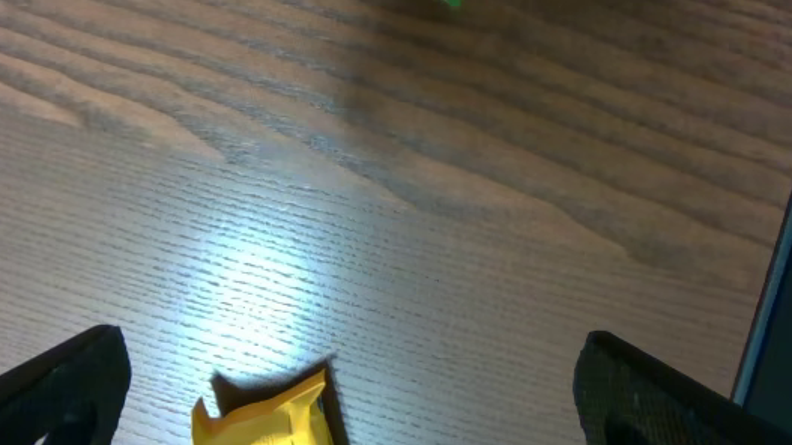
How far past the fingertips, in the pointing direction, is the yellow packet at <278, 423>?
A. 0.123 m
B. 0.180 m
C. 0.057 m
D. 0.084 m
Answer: C.
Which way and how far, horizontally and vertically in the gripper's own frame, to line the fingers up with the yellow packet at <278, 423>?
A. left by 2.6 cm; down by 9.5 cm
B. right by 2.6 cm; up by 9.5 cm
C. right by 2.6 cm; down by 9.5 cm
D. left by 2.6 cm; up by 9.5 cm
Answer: A.
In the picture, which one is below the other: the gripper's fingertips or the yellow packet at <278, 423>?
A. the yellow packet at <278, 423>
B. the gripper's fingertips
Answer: A.
